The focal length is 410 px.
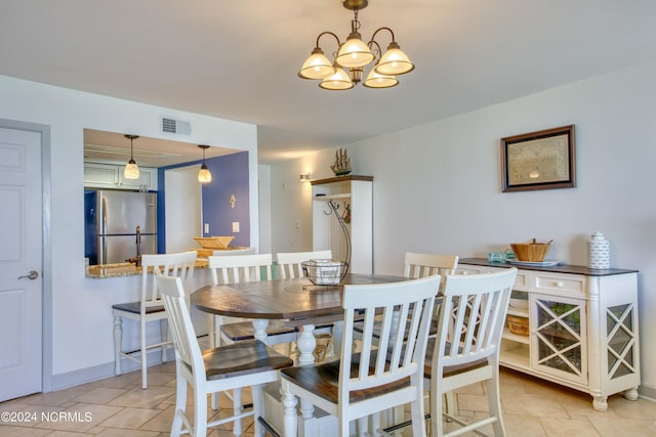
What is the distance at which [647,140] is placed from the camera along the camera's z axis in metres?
2.78

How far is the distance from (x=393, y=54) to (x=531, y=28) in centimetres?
97

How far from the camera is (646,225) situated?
9.13 ft

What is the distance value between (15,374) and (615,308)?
161 inches

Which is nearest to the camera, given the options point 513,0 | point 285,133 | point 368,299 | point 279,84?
point 368,299

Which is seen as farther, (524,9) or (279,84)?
(279,84)

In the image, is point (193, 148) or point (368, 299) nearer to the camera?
point (368, 299)

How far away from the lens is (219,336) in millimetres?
2809

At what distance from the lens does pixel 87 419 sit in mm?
2574

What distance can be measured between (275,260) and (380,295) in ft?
16.8

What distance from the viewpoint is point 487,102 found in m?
3.64

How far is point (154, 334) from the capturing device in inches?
146

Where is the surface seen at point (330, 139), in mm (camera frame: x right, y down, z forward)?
(32, -993, 5207)

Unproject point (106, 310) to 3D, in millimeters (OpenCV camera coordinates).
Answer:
(-1796, 747, 3350)

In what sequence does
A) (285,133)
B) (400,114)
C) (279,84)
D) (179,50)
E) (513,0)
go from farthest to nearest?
(285,133), (400,114), (279,84), (179,50), (513,0)

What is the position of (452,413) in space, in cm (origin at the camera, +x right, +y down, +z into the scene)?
(69, 109, 231)

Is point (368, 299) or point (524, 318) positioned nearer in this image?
point (368, 299)

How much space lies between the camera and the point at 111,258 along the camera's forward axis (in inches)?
209

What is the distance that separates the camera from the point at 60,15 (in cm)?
203

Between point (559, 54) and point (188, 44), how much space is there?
7.46 feet

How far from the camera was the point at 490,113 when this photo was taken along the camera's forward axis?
376 cm

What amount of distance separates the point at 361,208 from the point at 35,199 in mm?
3227

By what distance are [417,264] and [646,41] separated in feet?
6.28
